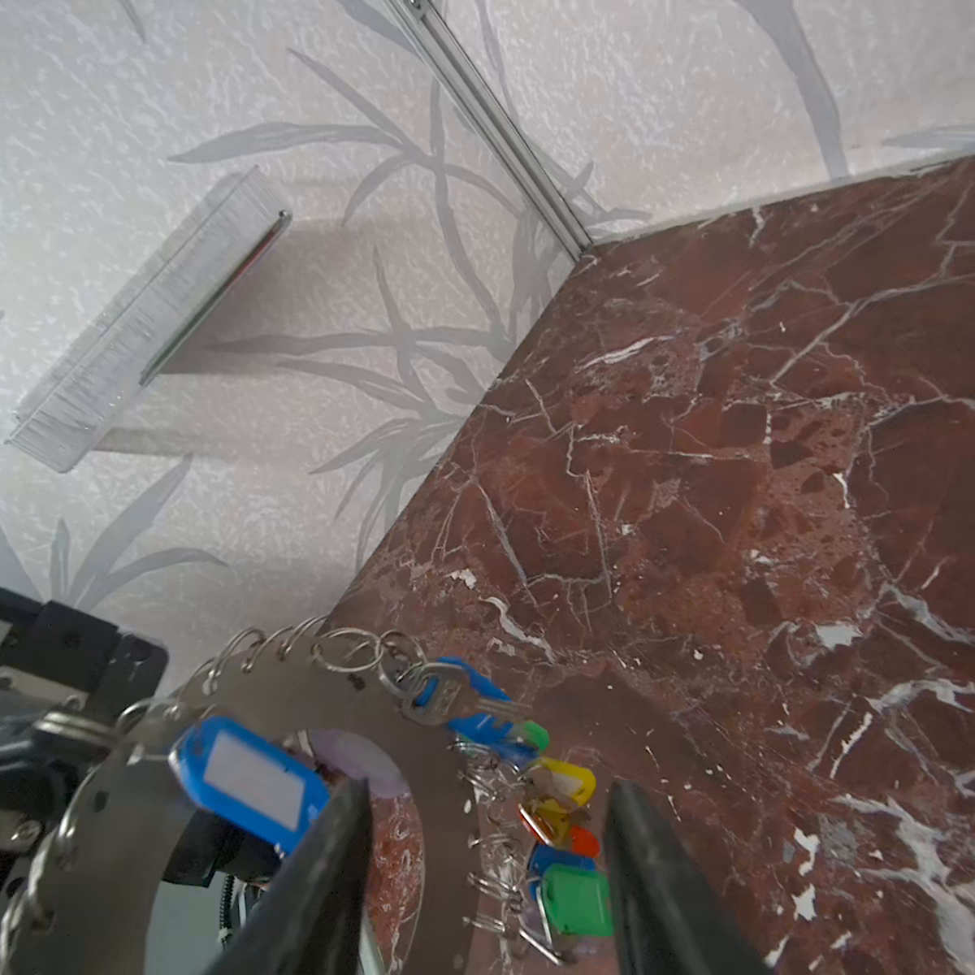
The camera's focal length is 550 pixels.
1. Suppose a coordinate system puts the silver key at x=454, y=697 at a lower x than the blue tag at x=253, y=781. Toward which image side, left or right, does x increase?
left
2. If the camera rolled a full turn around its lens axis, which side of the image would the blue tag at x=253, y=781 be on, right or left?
left
